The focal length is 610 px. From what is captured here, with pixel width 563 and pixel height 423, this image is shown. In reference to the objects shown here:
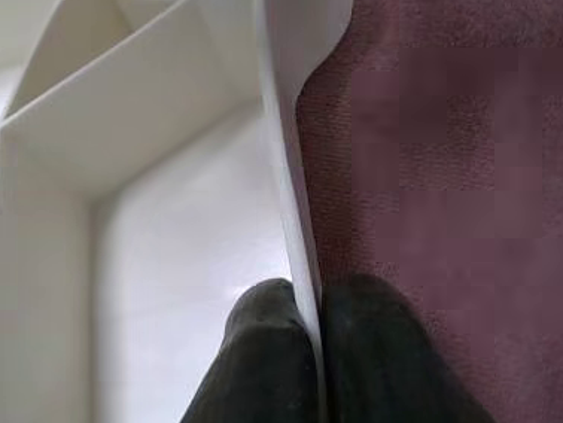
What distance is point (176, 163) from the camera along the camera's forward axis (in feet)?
0.511

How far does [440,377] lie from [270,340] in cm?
2.0

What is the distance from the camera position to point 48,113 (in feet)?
0.444

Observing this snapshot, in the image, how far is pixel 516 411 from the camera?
0.110 meters

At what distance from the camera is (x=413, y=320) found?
7.7 cm

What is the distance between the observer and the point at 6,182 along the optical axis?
0.431 ft

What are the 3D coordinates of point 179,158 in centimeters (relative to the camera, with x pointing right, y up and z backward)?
(-2.6, 1.3, -15.6)

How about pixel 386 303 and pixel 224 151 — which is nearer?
pixel 386 303

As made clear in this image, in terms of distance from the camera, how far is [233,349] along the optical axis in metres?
0.071

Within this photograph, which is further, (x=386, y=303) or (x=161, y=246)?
(x=161, y=246)

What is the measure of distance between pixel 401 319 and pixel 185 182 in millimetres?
90

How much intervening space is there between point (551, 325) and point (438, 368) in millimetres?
59

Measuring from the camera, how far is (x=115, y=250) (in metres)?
0.151

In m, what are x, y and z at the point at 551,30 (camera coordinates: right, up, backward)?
(0.062, 0.041, -0.145)

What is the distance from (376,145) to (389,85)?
16 mm

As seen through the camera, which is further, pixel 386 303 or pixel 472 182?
pixel 472 182

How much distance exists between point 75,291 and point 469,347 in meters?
0.090

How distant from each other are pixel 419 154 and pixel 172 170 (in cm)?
6.1

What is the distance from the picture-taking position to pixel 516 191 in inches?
5.09

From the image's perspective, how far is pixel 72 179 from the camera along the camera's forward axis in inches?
5.94

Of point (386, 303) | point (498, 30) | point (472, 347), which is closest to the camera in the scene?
point (386, 303)

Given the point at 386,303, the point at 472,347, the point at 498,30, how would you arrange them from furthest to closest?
the point at 498,30, the point at 472,347, the point at 386,303

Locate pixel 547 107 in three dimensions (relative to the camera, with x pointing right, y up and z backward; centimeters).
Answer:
(5.8, 2.2, -13.6)
